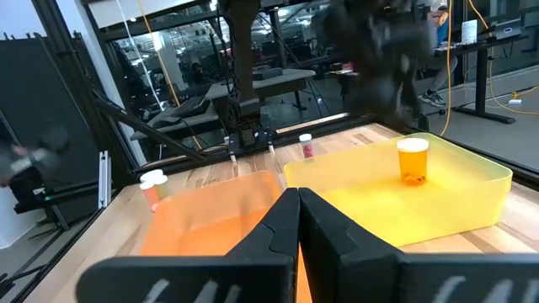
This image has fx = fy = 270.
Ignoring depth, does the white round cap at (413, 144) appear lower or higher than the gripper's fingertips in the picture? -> higher
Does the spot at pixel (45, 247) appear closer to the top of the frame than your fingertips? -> no
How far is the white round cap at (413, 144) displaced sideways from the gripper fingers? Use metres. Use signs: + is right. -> 0.200
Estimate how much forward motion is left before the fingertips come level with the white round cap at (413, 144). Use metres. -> 0.308
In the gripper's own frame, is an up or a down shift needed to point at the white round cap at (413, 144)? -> down
